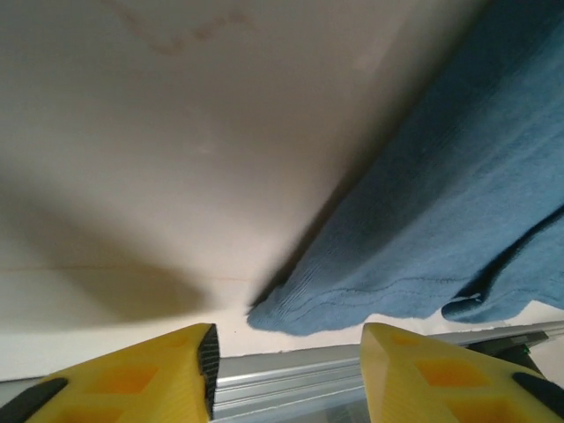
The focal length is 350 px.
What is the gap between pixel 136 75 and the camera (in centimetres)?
4.3

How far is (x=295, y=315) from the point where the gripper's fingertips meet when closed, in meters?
0.01

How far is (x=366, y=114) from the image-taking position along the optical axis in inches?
2.35

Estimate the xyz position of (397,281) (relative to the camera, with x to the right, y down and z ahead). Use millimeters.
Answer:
(36, 22, 108)

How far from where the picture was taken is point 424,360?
0.07 meters

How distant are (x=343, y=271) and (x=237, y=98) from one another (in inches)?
2.08

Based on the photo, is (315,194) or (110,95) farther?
(315,194)

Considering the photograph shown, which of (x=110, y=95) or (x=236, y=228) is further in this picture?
(x=236, y=228)

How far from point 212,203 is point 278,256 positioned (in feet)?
0.10

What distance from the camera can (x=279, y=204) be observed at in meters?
0.07

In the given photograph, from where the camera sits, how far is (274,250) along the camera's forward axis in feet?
0.28

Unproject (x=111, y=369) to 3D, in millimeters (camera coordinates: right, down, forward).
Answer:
(-34, 32, 69)

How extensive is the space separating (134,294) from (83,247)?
0.02m

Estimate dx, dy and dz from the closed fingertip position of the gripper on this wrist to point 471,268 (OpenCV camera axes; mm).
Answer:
(63, -15, 24)

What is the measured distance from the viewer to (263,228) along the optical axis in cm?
7.8

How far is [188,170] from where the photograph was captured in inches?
2.27

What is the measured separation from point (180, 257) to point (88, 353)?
0.166 feet

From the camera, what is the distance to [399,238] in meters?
0.08

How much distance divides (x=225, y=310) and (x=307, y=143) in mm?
64

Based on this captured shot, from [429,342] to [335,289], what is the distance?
28 millimetres

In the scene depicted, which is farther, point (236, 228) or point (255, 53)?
point (236, 228)

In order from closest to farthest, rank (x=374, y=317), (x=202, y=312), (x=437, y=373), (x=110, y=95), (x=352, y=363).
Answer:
1. (x=110, y=95)
2. (x=437, y=373)
3. (x=202, y=312)
4. (x=374, y=317)
5. (x=352, y=363)

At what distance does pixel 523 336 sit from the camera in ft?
1.28

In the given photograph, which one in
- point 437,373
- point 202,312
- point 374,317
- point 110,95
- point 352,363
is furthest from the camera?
point 352,363

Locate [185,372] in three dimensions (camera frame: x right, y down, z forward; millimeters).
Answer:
(-19, 32, 69)

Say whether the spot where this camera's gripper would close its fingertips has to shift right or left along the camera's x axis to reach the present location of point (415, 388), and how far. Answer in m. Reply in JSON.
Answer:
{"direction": "right", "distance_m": 0.022}

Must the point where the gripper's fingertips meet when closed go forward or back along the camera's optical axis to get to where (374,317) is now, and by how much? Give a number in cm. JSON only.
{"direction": "forward", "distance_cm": 4.4}
